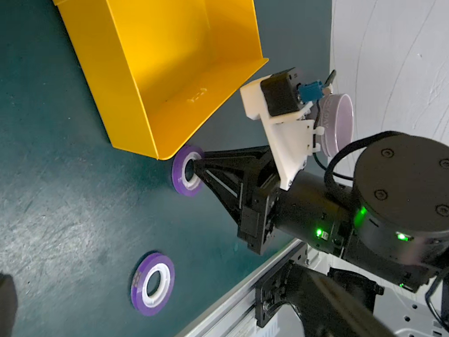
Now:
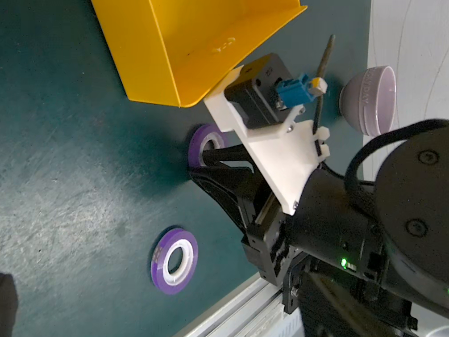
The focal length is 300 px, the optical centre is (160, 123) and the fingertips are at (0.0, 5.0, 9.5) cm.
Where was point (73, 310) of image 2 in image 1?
[59, 336]
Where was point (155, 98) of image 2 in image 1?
[135, 148]
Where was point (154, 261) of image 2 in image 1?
[134, 285]
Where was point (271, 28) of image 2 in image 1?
[240, 79]
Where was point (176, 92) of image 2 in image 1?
[153, 143]
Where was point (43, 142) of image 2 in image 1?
[33, 182]
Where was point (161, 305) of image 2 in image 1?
[140, 327]
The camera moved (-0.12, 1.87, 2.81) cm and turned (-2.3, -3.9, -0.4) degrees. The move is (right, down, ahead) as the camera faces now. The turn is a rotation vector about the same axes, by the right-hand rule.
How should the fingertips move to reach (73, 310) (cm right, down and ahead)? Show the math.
Same point in image 1: (59, 336)
Lens distortion: small
With the camera's turn undone = (59, 336) rotated by (2.3, 3.9, 0.4) degrees = (82, 314)
Shift in x = 82 − 73 = 9 px, too small to triangulate
Depth by eye ≈ 21.5 cm
Right of the camera ≈ -6.3 cm
Down from the camera ≈ 12.6 cm
Offset = (right, down, depth) − fingertips = (-6.3, 12.6, 21.5) − (0.0, 5.0, 9.5) = (-6.3, 7.6, 12.0) cm
Between the fingers? no
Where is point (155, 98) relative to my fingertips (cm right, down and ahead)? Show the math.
Same point in image 1: (135, 148)
Lens distortion: small, but non-square pixels can throw off triangulation
Depth by eye ≈ 20.3 cm
Right of the camera = (x − centre x) × depth / focal length = (155 − 160) × 20.3 / 300 = -0.3 cm
Down from the camera = (y − centre y) × depth / focal length = (98 − 123) × 20.3 / 300 = -1.7 cm
Offset = (right, down, depth) − fingertips = (-0.3, -1.7, 20.3) − (0.0, 5.0, 9.5) = (-0.3, -6.7, 10.8) cm
Between the fingers? no
